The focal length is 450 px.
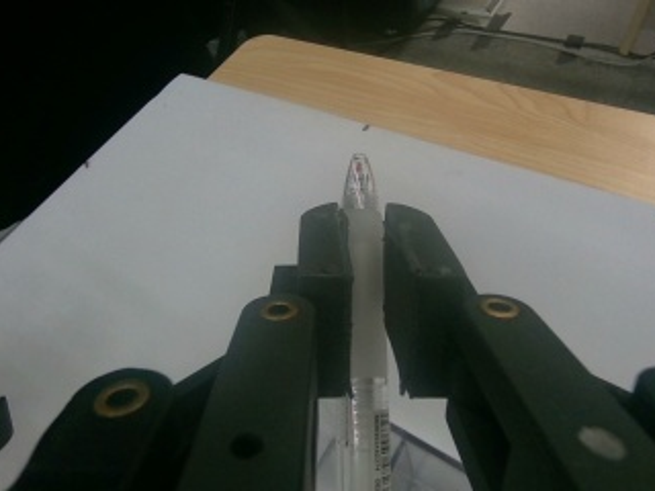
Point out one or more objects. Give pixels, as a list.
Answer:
- clear pen [363, 246]

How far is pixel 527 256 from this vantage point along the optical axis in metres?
0.256

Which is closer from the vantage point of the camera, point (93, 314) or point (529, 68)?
point (93, 314)

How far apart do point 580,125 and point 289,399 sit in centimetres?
35.2

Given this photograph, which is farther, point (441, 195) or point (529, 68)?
point (529, 68)

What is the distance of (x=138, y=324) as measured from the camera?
0.918 feet

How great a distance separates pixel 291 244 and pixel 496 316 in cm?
22.7

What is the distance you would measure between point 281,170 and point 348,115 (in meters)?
0.091

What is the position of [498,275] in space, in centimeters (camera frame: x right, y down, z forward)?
(9.8, 1.7, 25.3)

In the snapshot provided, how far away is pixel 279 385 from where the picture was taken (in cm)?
5.8

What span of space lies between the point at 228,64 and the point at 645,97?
126.5cm

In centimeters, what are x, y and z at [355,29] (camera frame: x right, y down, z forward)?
(9.2, -71.7, 147.1)

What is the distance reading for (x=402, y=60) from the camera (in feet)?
4.876

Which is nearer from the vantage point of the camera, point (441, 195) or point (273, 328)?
point (273, 328)

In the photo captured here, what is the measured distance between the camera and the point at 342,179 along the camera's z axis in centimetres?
31.5

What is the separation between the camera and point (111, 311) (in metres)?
0.288

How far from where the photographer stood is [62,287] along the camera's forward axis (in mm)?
308

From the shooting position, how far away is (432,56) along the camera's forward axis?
1.467m
